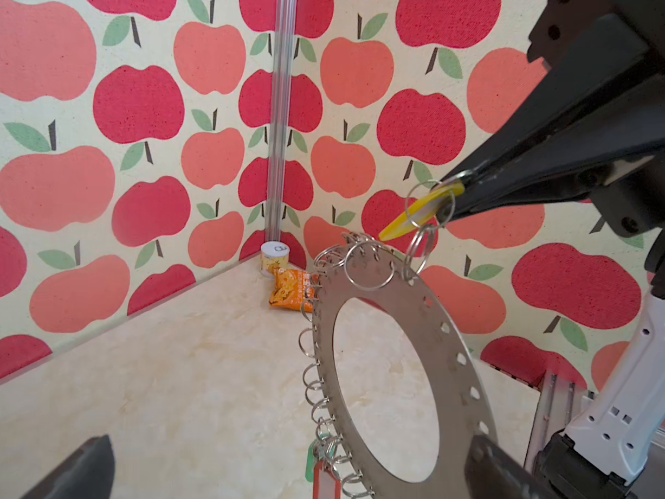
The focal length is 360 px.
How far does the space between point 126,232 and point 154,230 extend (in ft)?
0.211

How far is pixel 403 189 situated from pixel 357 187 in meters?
0.116

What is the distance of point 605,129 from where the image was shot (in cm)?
13.7

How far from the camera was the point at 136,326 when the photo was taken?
0.706 meters

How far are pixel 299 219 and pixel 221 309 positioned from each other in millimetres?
358

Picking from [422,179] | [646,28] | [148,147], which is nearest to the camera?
[646,28]

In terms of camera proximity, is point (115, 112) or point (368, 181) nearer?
point (115, 112)

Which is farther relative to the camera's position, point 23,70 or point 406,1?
point 406,1

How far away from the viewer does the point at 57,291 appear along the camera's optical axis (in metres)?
0.615

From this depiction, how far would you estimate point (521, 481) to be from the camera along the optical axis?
8.0cm

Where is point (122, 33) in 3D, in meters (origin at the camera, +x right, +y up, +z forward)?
(-0.368, 0.354, 0.591)

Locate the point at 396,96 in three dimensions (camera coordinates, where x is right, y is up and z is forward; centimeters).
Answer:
(13.0, 30.3, 79.0)

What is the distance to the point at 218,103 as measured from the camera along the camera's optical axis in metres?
0.804

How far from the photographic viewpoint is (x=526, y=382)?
0.787 meters

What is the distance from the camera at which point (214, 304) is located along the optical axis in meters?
0.809

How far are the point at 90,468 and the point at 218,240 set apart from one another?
889 mm

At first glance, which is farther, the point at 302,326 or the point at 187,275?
the point at 187,275

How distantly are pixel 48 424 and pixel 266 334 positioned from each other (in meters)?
0.387

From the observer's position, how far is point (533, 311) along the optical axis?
0.777 meters

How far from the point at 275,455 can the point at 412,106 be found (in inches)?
26.00

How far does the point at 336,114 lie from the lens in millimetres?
881

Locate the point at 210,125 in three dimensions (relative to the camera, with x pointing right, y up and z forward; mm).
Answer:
(-283, 267, 804)

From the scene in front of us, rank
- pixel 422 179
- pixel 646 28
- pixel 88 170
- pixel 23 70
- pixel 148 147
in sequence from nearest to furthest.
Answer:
1. pixel 646 28
2. pixel 23 70
3. pixel 88 170
4. pixel 148 147
5. pixel 422 179
